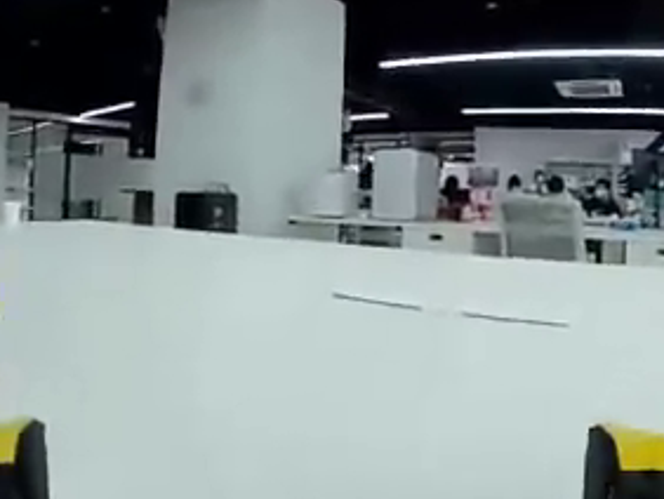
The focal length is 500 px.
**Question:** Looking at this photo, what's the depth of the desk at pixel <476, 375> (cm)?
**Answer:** 35.3 centimetres

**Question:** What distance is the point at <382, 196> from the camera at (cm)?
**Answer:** 281.7 centimetres

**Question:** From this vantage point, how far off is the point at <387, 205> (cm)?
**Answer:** 279.4 centimetres

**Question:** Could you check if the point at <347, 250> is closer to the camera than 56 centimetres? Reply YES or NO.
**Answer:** NO

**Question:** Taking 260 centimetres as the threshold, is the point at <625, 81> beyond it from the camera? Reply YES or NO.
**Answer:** YES

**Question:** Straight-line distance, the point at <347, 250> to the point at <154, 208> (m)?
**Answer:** 2.899 metres

